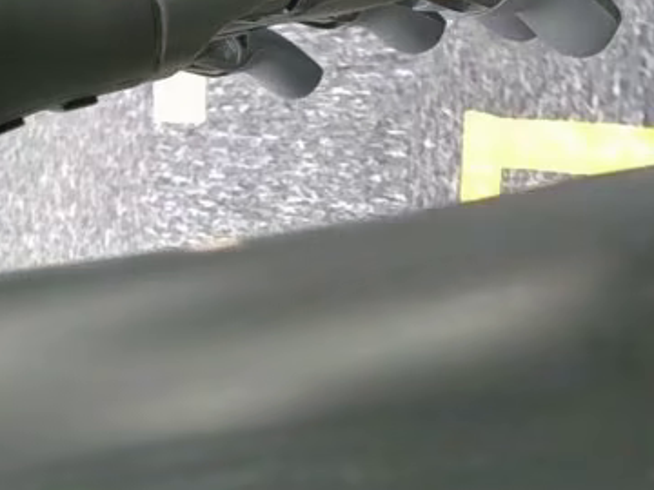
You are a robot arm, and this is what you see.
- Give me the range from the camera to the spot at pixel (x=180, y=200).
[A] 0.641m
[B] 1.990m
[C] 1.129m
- C
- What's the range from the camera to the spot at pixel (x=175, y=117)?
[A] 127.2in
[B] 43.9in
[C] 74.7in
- B
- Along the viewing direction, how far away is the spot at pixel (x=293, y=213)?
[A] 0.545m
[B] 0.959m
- B
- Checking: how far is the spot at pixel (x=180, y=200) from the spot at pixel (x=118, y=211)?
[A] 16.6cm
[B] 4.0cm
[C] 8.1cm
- A
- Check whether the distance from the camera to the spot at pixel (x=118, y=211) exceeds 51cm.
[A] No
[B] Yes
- B
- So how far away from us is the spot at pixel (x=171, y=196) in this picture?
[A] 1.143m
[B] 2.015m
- A
